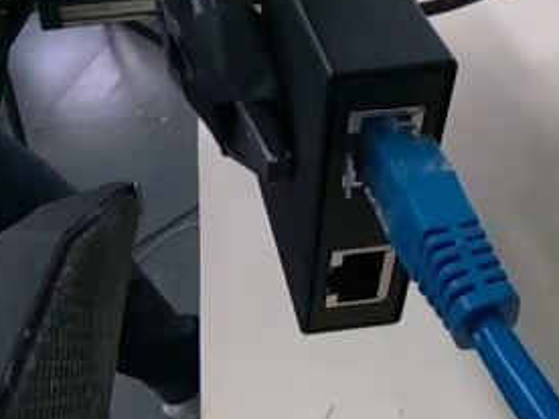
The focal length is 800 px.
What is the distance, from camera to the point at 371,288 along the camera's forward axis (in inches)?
5.46

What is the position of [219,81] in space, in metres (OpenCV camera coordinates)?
(-0.010, -0.021, 0.132)

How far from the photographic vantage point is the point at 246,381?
10.87 inches

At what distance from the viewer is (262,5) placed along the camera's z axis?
135 millimetres

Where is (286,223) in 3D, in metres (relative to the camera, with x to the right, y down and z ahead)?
(0.001, 0.002, 0.139)

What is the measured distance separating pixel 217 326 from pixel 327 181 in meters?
0.19

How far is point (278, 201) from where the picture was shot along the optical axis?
14.2cm

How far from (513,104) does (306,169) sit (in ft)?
0.63

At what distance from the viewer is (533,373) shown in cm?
8.2

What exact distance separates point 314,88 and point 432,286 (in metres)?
0.04

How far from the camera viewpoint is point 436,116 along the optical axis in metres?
0.11

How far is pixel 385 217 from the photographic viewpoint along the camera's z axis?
4.13 inches

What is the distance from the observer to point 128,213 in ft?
0.34

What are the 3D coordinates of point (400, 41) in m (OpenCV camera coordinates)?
(0.017, -0.024, 0.114)

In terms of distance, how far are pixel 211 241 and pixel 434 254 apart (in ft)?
0.78

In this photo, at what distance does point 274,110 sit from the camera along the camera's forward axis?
0.425 feet
